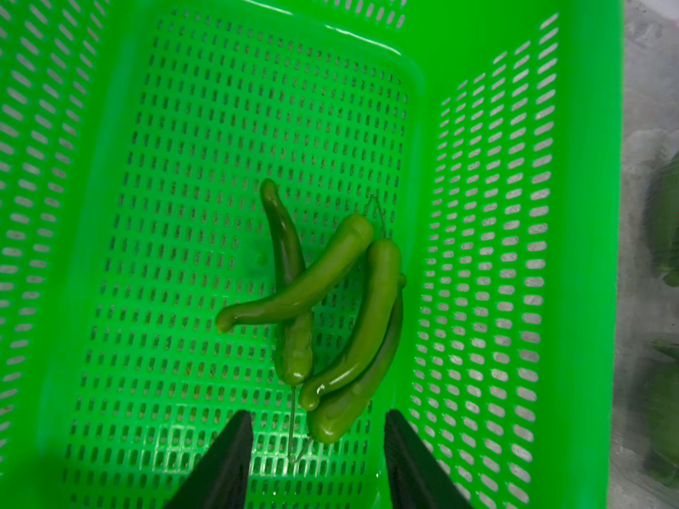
(1) Hooking the green basket at x=108, y=121 and towing it leftward across the picture would take it which way, toward the centre or away from the centre?
Solution: away from the centre
(2) Could the gripper sweep through the whole left half of the photo and hit the part of the green basket at x=108, y=121?
Solution: yes
